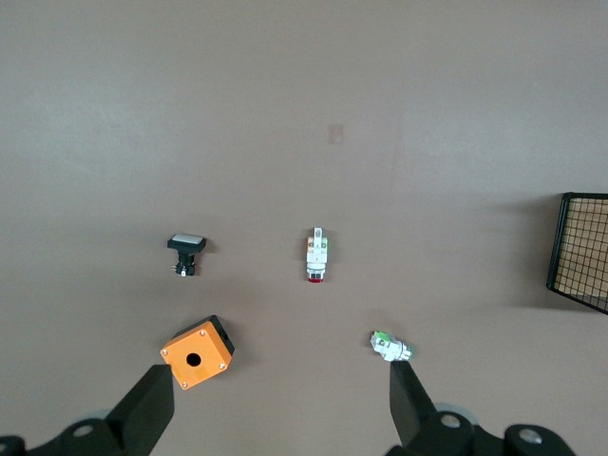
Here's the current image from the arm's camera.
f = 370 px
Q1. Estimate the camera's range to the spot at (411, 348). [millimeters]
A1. 608 mm

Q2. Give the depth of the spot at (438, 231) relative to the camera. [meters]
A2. 0.582 m

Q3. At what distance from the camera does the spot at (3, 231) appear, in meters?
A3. 0.582 m

